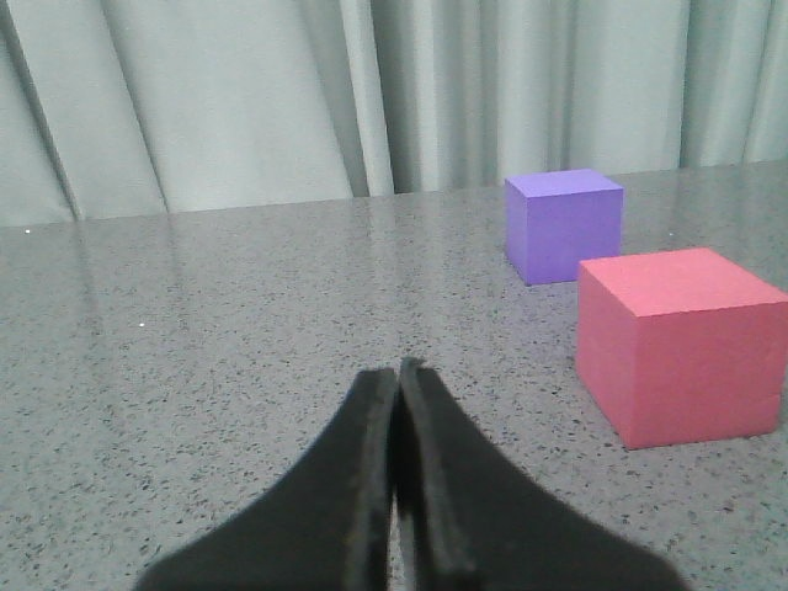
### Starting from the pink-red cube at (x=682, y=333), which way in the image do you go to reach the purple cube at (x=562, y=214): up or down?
up

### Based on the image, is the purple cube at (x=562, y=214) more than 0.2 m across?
No.

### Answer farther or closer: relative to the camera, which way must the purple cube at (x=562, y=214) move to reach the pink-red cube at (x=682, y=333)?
closer

